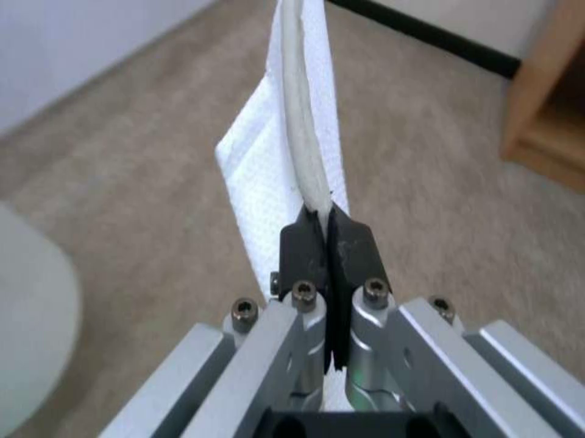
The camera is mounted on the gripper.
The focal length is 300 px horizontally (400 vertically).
**Question:** Need depth of the slipper @ [298, 122] from the camera. (Unit: inches) Number only.
**Answer:** 4.9

**Question:** What's the z-distance of pixel [181, 309] from the camera (inches)? Number only.
**Answer:** 20.3

**Question:** what is distance between the slipper @ [298, 122] and pixel [134, 22]
(Unit: inches) Number only.
**Answer:** 35.8

**Question:** How do pixel [523, 40] and pixel [154, 313] compare, which is closer to the camera?
**Answer:** pixel [154, 313]

**Question:** Which of these two is further from the camera: pixel [529, 134], pixel [212, 286]?
**Answer:** pixel [529, 134]

